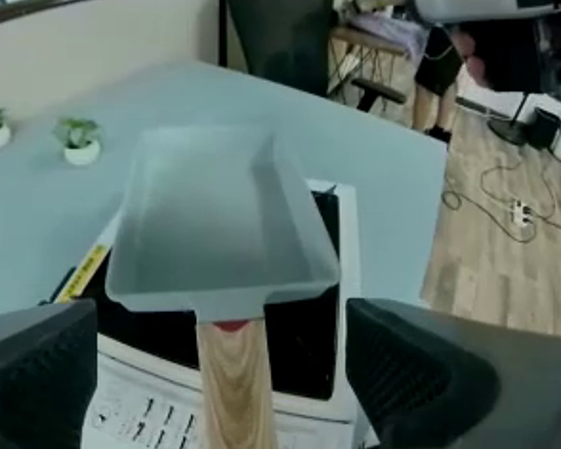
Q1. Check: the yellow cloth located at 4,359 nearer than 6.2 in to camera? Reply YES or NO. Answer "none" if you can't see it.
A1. none

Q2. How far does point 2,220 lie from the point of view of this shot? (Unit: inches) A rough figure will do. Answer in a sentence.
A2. It's about 12 in away.

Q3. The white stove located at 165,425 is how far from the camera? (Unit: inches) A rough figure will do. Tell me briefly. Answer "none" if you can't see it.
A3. Around 6 in.

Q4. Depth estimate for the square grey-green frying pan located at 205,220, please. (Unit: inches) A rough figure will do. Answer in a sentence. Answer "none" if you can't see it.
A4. The camera is 10 in from the square grey-green frying pan located at 205,220.

